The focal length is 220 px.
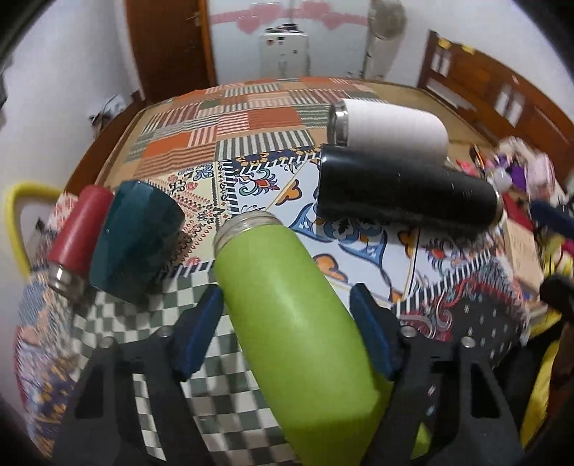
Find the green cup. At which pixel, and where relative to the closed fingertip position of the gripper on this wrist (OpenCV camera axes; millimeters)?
(287, 305), offset (0, -2, -37)

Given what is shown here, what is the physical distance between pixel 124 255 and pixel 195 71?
2661mm

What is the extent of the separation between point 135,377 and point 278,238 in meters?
0.16

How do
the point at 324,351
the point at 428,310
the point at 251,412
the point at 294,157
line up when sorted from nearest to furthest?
the point at 324,351 → the point at 251,412 → the point at 428,310 → the point at 294,157

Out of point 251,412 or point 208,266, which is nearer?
point 251,412

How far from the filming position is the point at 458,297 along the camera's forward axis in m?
0.15

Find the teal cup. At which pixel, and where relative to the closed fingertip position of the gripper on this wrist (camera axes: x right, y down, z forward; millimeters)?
[138, 240], offset (-106, -28, 1)

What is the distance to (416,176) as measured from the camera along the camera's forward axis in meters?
0.16

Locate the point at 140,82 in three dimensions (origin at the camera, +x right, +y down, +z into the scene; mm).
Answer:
(-1723, -1742, 1700)

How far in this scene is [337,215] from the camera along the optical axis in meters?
0.19

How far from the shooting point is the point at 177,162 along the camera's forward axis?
0.58 meters

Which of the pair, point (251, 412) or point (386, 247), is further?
point (386, 247)

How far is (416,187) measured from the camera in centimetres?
15.6

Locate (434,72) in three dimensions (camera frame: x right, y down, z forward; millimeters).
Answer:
(1036, -1119, 980)

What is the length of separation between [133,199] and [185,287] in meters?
0.08

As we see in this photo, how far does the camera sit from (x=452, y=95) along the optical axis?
3.058 ft

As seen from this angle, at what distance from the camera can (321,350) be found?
0.08 m

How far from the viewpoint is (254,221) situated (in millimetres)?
127

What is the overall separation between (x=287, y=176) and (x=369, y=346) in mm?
202
